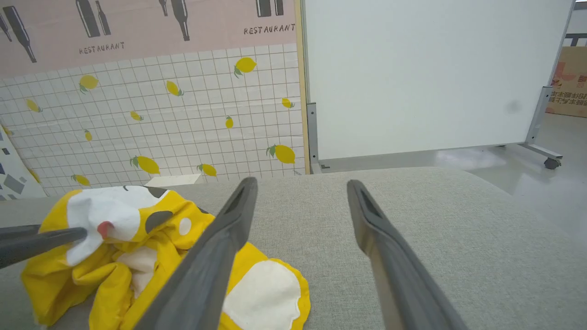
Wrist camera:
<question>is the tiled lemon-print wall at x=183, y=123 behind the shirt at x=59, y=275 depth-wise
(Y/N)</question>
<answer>Y.</answer>
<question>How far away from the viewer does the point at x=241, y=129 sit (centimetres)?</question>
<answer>Close to 87.7 centimetres.</answer>
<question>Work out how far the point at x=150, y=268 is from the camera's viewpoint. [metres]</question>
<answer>Roughly 0.231 metres from the viewpoint.</answer>
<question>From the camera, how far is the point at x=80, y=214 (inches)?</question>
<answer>About 7.6 inches from the camera.</answer>
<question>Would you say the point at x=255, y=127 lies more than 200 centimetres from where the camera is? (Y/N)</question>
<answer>N.</answer>
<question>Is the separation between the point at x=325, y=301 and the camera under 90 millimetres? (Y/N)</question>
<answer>N.</answer>
